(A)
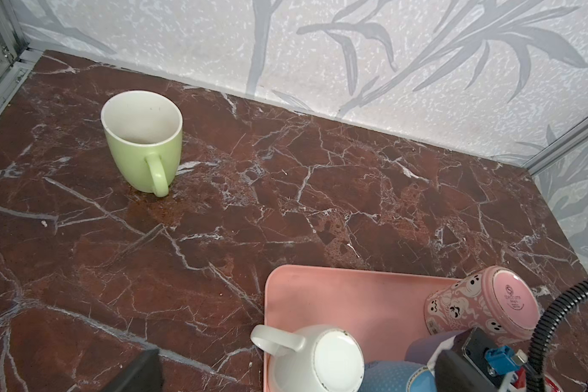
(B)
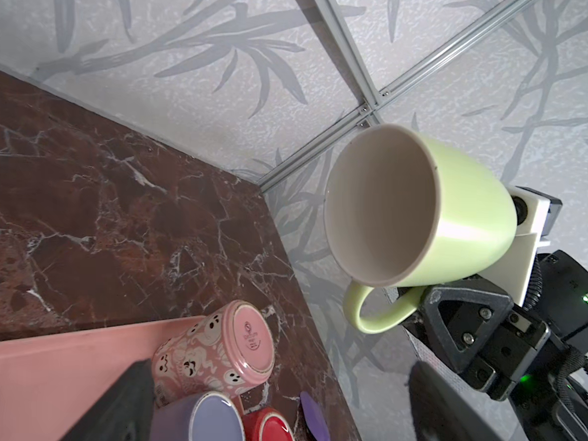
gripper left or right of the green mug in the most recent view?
left
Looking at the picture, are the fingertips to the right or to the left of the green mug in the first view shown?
right
